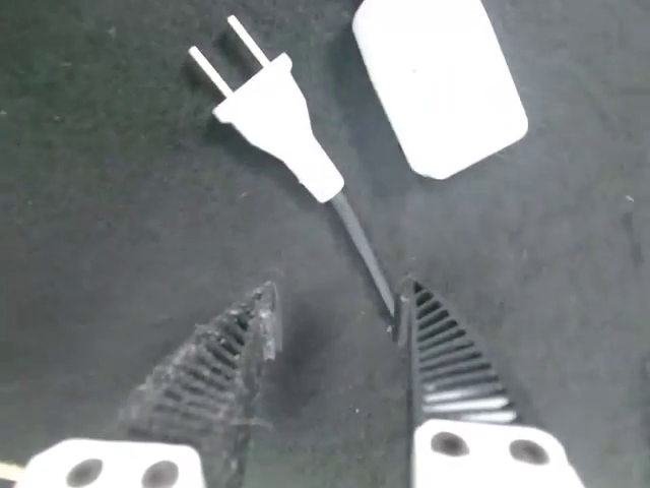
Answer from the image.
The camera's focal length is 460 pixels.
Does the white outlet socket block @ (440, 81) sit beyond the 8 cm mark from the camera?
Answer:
yes
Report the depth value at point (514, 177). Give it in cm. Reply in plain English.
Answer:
It's 15.0 cm away.
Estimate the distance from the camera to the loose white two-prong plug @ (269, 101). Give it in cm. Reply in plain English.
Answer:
Around 12.3 cm.
